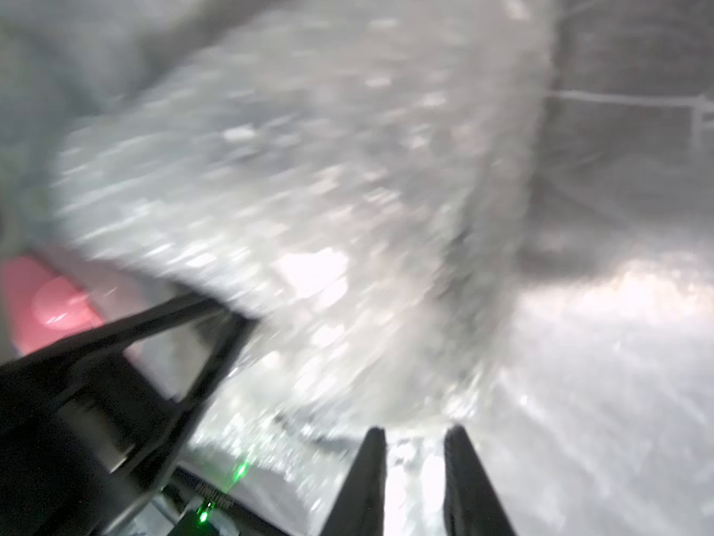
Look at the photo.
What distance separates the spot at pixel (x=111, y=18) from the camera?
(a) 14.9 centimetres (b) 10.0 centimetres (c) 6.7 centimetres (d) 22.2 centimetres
(a) 14.9 centimetres
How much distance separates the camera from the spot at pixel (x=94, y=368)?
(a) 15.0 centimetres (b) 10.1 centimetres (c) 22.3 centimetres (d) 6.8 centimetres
(a) 15.0 centimetres
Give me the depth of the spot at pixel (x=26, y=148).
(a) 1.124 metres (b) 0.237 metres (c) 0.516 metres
(b) 0.237 metres
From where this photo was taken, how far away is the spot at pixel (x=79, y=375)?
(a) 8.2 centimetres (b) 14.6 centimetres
(b) 14.6 centimetres
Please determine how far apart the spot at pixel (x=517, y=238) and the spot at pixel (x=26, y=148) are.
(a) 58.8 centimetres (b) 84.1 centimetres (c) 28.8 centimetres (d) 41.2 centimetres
(c) 28.8 centimetres
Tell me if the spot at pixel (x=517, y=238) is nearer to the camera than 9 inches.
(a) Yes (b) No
(a) Yes
